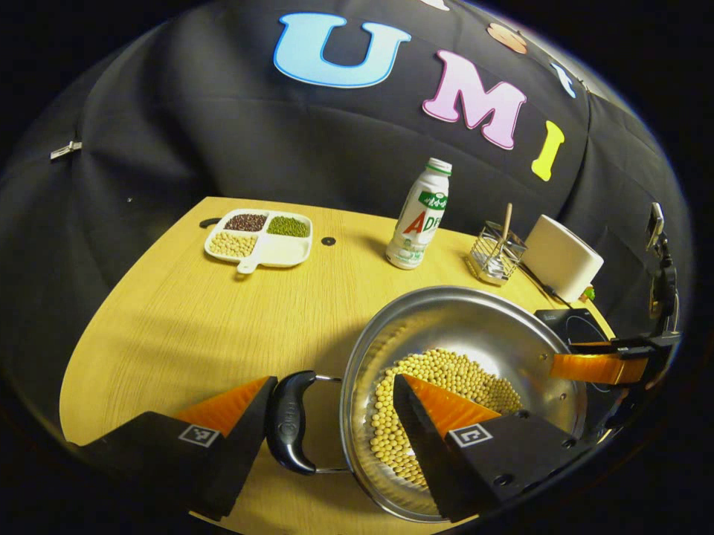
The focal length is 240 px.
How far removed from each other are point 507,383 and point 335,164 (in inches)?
23.35

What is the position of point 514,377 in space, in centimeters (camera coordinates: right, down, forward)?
(20.4, 15.3, 22.2)

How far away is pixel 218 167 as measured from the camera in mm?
428

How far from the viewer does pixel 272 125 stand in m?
0.418

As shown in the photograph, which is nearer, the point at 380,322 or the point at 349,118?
the point at 380,322

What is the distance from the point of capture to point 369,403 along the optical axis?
0.184 meters

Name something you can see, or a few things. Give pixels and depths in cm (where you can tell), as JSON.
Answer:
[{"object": "white drink bottle", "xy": [419, 215], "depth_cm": 34.0}, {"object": "black induction cooktop", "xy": [571, 322]}, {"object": "steel pot", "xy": [454, 319], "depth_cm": 25.0}]

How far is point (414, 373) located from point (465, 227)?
0.666 metres

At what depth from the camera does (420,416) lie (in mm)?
90

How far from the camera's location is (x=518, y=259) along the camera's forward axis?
39.0 centimetres

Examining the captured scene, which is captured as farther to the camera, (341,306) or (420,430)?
(341,306)

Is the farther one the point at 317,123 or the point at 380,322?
the point at 317,123

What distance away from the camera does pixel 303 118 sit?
43.1 centimetres

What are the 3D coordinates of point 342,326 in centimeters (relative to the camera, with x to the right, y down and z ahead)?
(-1.6, 7.6, 26.1)

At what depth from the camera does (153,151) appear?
33.3cm

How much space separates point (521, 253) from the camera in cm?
38.0

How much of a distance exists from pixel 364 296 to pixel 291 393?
0.701 ft

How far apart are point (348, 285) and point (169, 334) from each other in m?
0.236
